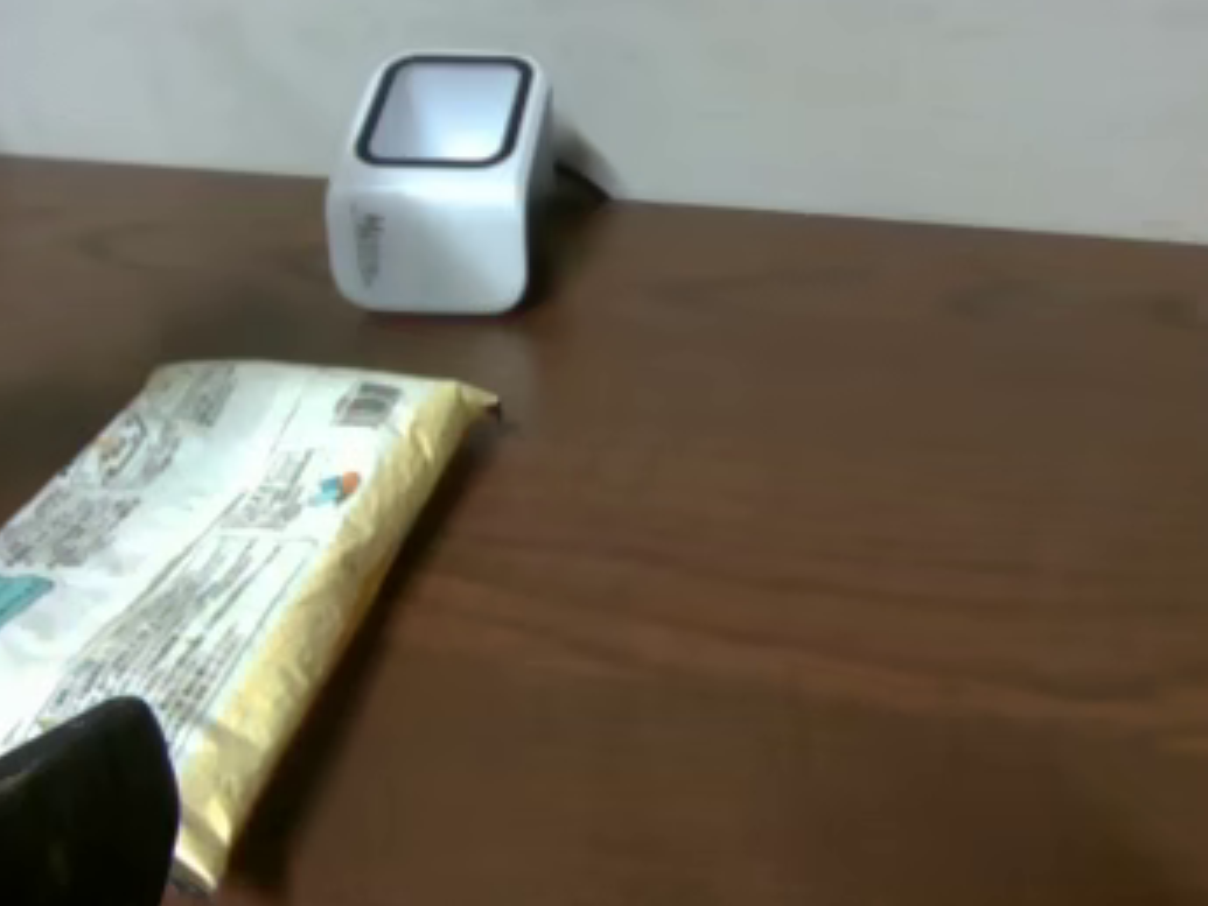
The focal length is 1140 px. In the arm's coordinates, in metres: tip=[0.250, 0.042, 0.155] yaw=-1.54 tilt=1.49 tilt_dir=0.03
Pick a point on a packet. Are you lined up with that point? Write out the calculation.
Packet: at (120, 606)
Spot straight below the gripper: below the picture
Error right in the picture ~ -0.165 m
Error up in the picture ~ 0.164 m
Picture right, in the arm's axes = (cos(yaw), sin(yaw)) = (cos(-1.54), sin(-1.54)) = (0.031, -1.000)
Picture up, in the arm's axes = (-sin(yaw), cos(yaw)) = (1.000, 0.031)
Move = error right * picture right + error up * picture up = -0.165 * (0.031, -1.000) + 0.164 * (1.000, 0.031) = (0.159, 0.170) m
New position = tip + move = (0.250, 0.042) + (0.159, 0.170) = (0.409, 0.212) m
Distance to move = sqrt(0.159**2 + 0.170**2) = 0.233 m
Lined up (within 0.02 m)? 0.233 >= 0.02, so no
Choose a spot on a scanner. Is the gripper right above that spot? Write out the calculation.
Scanner: at (446, 180)
Spot straight below the gripper: below the picture
Error right in the picture ~ -0.129 m
Error up in the picture ~ 0.402 m
Picture right, in the arm's axes = (cos(yaw), sin(yaw)) = (cos(-1.54), sin(-1.54)) = (0.031, -1.000)
Picture up, in the arm's axes = (-sin(yaw), cos(yaw)) = (1.000, 0.031)
Move = error right * picture right + error up * picture up = -0.129 * (0.031, -1.000) + 0.402 * (1.000, 0.031) = (0.398, 0.141) m
New position = tip + move = (0.250, 0.042) + (0.398, 0.141) = (0.648, 0.183) m
Distance to move = sqrt(0.398**2 + 0.141**2) = 0.422 m
Lined up (within 0.02 m)? 0.422 >= 0.02, so no
